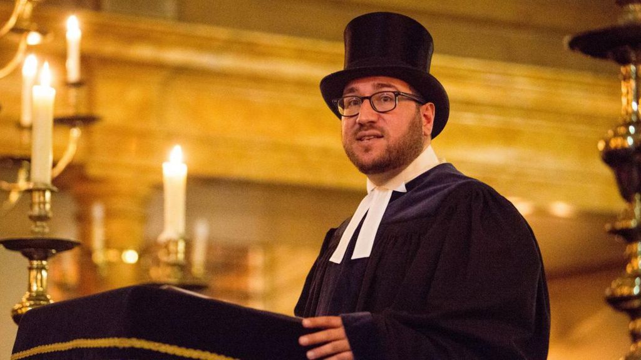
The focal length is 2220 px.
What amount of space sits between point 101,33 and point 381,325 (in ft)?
32.3

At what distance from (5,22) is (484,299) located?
937cm

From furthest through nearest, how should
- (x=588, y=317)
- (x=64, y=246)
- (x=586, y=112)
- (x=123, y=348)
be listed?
1. (x=588, y=317)
2. (x=586, y=112)
3. (x=64, y=246)
4. (x=123, y=348)

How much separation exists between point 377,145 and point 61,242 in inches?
43.9

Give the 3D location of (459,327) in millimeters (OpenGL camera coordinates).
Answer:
(306, -327, -4912)

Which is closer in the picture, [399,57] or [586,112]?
[399,57]

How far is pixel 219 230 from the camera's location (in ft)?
58.5

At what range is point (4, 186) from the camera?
9.03 m

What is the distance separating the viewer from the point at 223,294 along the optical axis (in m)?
19.6

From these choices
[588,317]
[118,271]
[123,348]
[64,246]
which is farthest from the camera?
[588,317]

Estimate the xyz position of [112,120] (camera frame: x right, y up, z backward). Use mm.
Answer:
(-1370, 395, -14692)

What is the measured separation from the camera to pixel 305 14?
16061mm

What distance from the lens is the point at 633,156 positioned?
3893mm

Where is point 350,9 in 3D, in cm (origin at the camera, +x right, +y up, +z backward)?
(22, 126, -1632)

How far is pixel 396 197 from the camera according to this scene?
5963mm

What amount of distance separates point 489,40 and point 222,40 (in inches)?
110

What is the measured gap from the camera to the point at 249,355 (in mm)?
4523

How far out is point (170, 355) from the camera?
4.40m

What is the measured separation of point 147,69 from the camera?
15.0 m

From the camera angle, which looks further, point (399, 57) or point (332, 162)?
point (332, 162)

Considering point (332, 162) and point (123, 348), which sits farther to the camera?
point (332, 162)

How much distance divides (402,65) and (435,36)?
35.6 feet

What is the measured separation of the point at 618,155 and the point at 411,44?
7.46 ft
